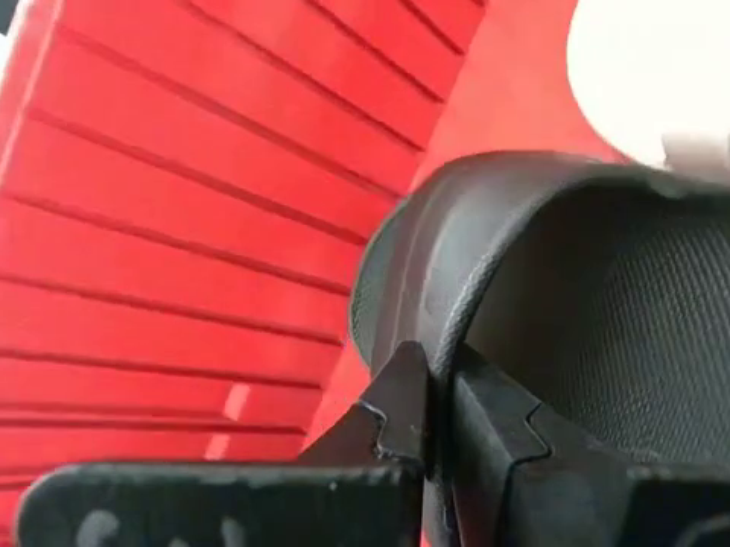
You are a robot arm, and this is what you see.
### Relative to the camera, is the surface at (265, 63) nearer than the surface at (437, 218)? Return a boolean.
False

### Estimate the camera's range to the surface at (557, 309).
0.142m.

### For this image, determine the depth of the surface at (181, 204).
0.235m.

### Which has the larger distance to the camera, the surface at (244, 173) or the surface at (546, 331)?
The surface at (244, 173).

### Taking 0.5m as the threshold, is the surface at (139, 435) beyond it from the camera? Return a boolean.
False

